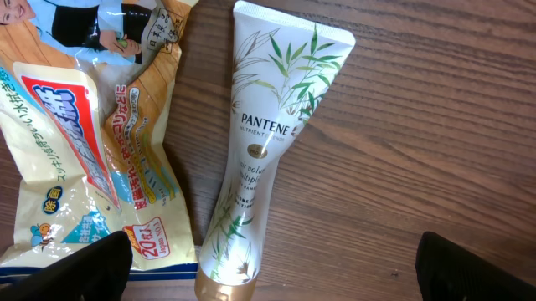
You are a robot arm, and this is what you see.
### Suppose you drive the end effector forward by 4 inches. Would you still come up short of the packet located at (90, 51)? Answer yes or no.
No

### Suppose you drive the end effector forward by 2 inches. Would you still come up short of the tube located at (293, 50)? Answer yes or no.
Yes

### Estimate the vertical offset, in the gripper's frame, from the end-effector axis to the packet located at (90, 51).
Up: 0.058 metres

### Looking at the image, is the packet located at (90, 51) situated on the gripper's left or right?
Left

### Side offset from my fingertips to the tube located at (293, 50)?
Right: 0.015 metres

